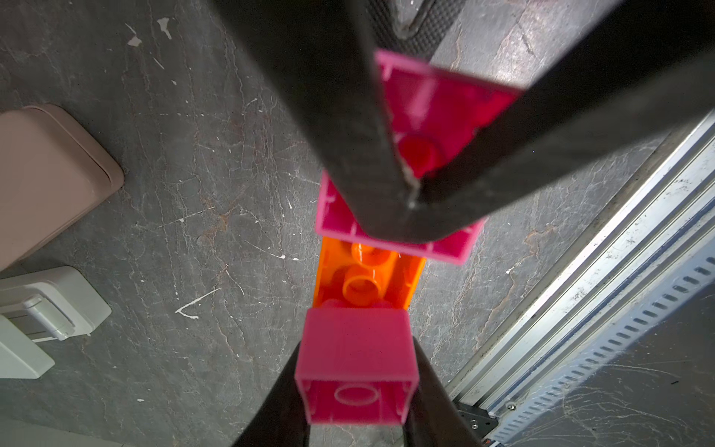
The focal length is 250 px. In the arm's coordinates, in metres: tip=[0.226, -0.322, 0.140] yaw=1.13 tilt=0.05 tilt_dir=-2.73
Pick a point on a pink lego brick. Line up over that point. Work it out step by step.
Pink lego brick: pixel (356, 368)
Spot straight below the gripper: (356, 355)
Offset right in the picture ~ 0.001 m
Offset up in the picture ~ 0.026 m, after correcting for the viewing angle (in raw pixels, the point is below the landing spot)
Picture right, in the arm's axes = (cos(yaw), sin(yaw)) = (cos(1.13), sin(1.13)) = (0.427, 0.904)
Picture up, in the arm's axes = (-sin(yaw), cos(yaw)) = (-0.904, 0.427)
Move = offset right * picture right + offset up * picture up = 0.001 * (0.427, 0.904) + 0.026 * (-0.904, 0.427) = (-0.023, 0.012) m
New position = tip + move = (0.226, -0.322) + (-0.023, 0.012) = (0.203, -0.310) m
Length of the move = sqrt((-0.023)**2 + 0.012**2) = 0.026 m
Lined up already (within 0.02 m)? 0.026 >= 0.02, so no
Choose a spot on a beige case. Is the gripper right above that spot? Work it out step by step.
Beige case: pixel (60, 174)
Spot straight below the gripper: (356, 355)
Offset right in the picture ~ -0.213 m
Offset up in the picture ~ 0.036 m
Picture right, in the arm's axes = (cos(yaw), sin(yaw)) = (cos(1.13), sin(1.13)) = (0.427, 0.904)
Picture up, in the arm's axes = (-sin(yaw), cos(yaw)) = (-0.904, 0.427)
Move = offset right * picture right + offset up * picture up = -0.213 * (0.427, 0.904) + 0.036 * (-0.904, 0.427) = (-0.123, -0.177) m
New position = tip + move = (0.226, -0.322) + (-0.123, -0.177) = (0.103, -0.499) m
Length of the move = sqrt((-0.123)**2 + (-0.177)**2) = 0.216 m
Lined up (within 0.02 m)? 0.216 >= 0.02, so no
